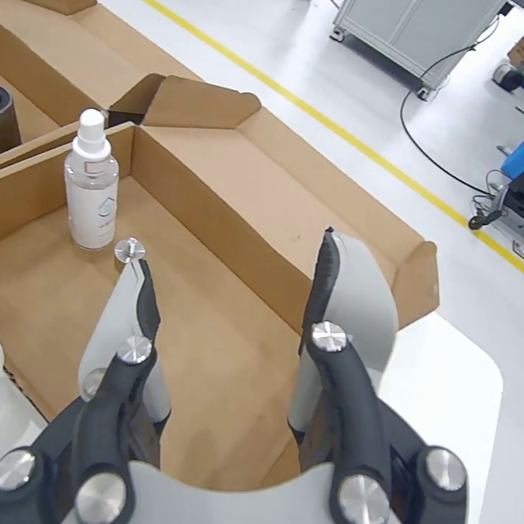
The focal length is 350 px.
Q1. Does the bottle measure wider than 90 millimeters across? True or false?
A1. False.

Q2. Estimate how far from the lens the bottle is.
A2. 280 millimeters.

